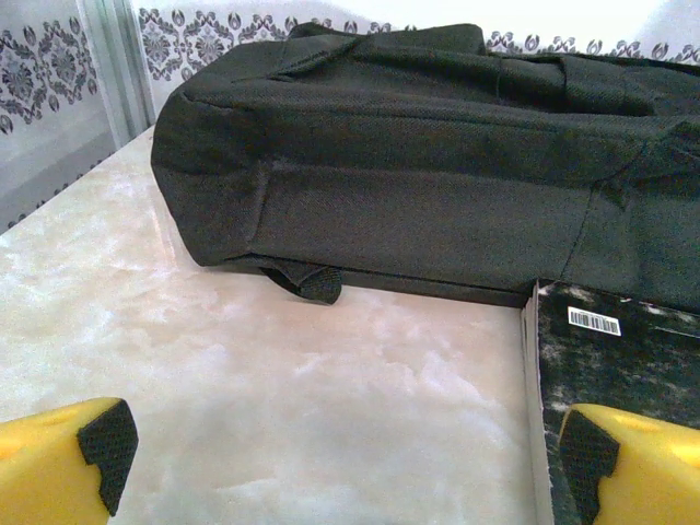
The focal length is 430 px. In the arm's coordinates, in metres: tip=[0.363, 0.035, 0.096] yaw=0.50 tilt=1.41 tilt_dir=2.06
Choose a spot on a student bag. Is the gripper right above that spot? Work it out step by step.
Student bag: pixel (438, 186)
Where the gripper would land: below the picture
Gap right in the picture ≈ 0.044 m
Gap up in the picture ≈ 0.135 m
Picture right, in the arm's axes = (cos(yaw), sin(yaw)) = (cos(0.50), sin(0.50)) = (0.878, 0.479)
Picture up, in the arm's axes = (-sin(yaw), cos(yaw)) = (-0.479, 0.878)
Move = gap right × picture right + gap up × picture up = 0.044 × (0.878, 0.479) + 0.135 × (-0.479, 0.878) = (-0.026, 0.140) m
Target = tip + move = (0.363, 0.035) + (-0.026, 0.140) = (0.337, 0.175) m
Length of the move = √((-0.026)² + 0.140²) = 0.142 m
Lined up (within 0.02 m)? 0.142 ≥ 0.02, so no
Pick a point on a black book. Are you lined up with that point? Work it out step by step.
Black book: pixel (613, 371)
Where the gripper would land: below the picture
Gap right in the picture ≈ 0.125 m
Gap up in the picture ≈ 0.075 m
Picture right, in the arm's axes = (cos(yaw), sin(yaw)) = (cos(0.50), sin(0.50)) = (0.878, 0.479)
Picture up, in the arm's axes = (-sin(yaw), cos(yaw)) = (-0.479, 0.878)
Move = gap right × picture right + gap up × picture up = 0.125 × (0.878, 0.479) + 0.075 × (-0.479, 0.878) = (0.074, 0.126) m
Target = tip + move = (0.363, 0.035) + (0.074, 0.126) = (0.437, 0.161) m
Length of the move = √(0.074² + 0.126²) = 0.146 m
Lined up (within 0.02 m)? 0.146 ≥ 0.02, so no
